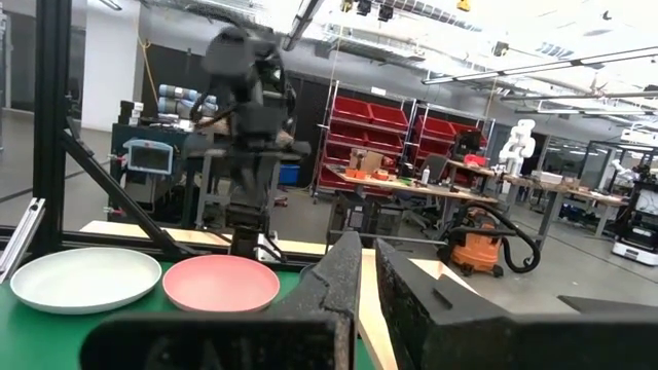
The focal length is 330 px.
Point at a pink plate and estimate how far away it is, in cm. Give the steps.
Pixel: (211, 283)
Opposite edges: (162, 283), (279, 283)
Span in pixels = 279 − 162 = 117 px
Physical span ≈ 19.3 cm
Distance = focal length × physical span ÷ span in pixels = 330 × 19.3 ÷ 117 = 54.4 cm
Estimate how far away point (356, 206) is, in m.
2.960
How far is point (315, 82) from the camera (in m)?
3.878
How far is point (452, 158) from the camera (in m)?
4.234
